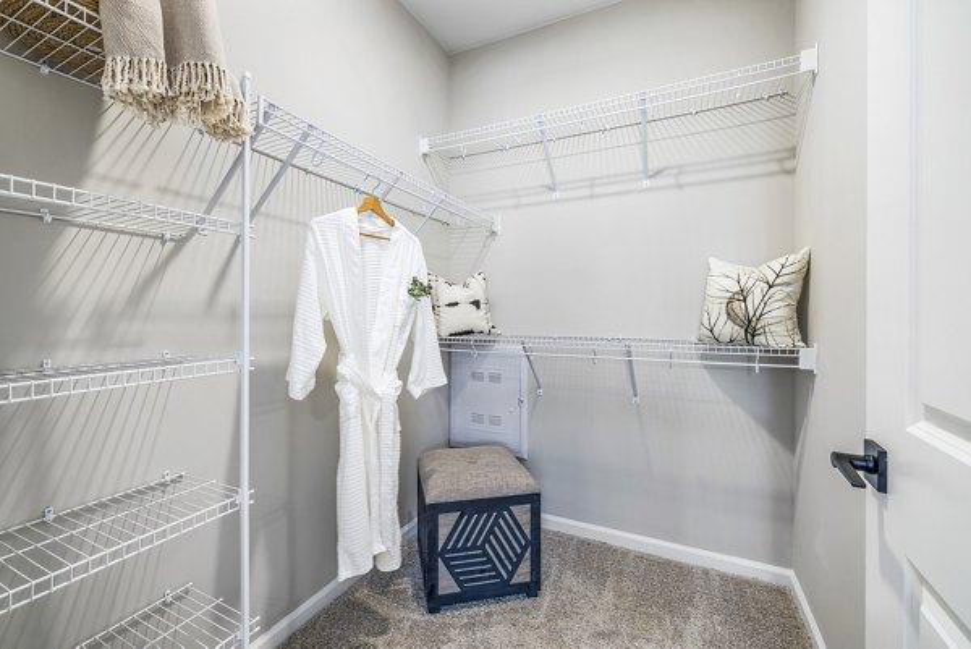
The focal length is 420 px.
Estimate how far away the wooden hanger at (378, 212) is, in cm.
160.1
